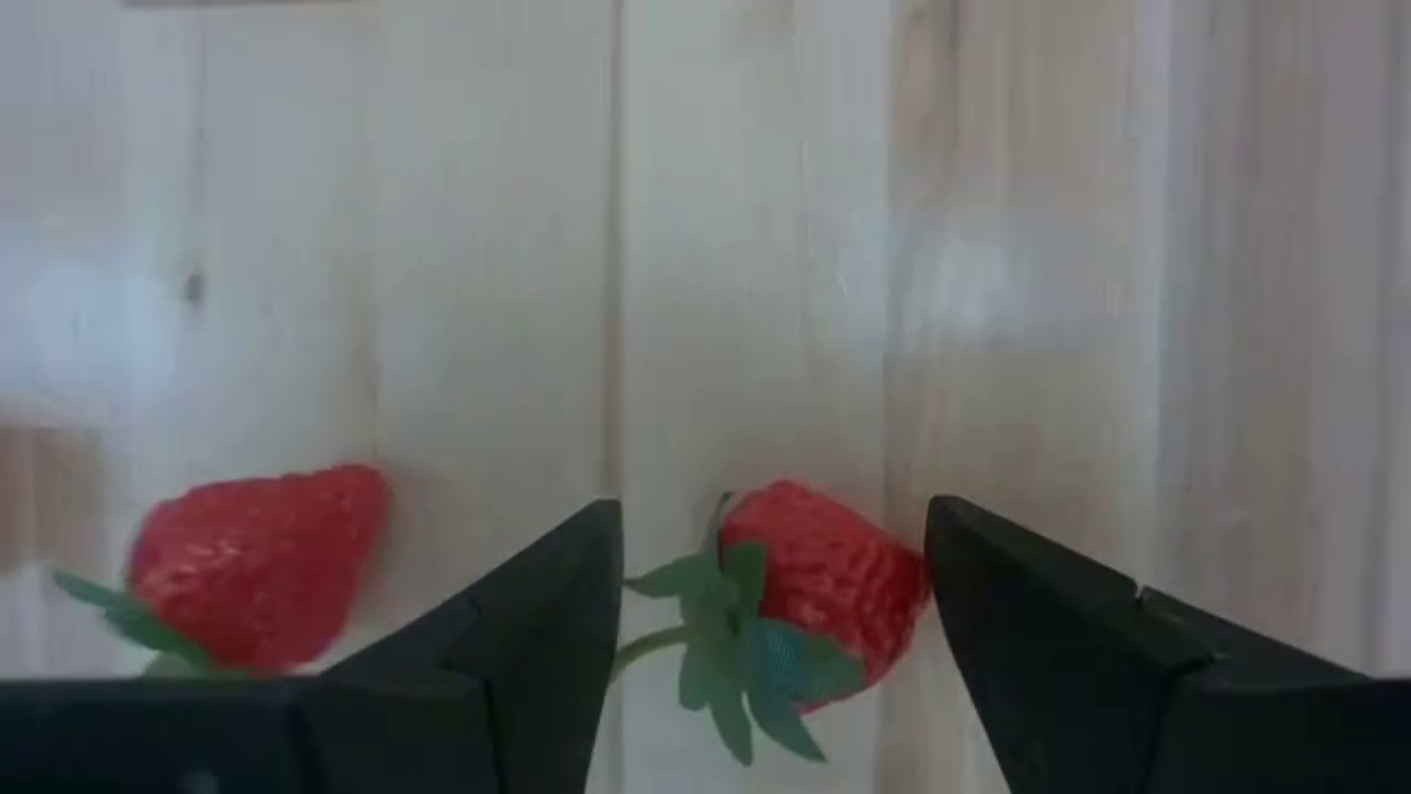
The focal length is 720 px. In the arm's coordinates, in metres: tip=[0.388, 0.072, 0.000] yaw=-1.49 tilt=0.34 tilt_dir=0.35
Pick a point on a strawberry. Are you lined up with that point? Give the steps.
Strawberry: at (801, 592)
Spot straight below the gripper: (778, 523)
Offset right in the image ≈ 0.003 m
Offset up in the image ≈ -0.008 m
Image right, in the arm's axes = (cos(yaw), sin(yaw)) = (cos(-1.49), sin(-1.49)) = (0.081, -0.997)
Image up, in the arm's axes = (-sin(yaw), cos(yaw)) = (0.997, 0.081)
Move = offset right × image right + offset up × image up = 0.003 × (0.081, -0.997) + (-0.008) × (0.997, 0.081) = (-0.008, -0.004) m
New position = tip + move = (0.388, 0.072) + (-0.008, -0.004) = (0.380, 0.068) m
Length of the move = √((-0.008)² + (-0.004)²) = 0.009 m
Lined up (within 0.02 m)? 0.009 < 0.02, so yes
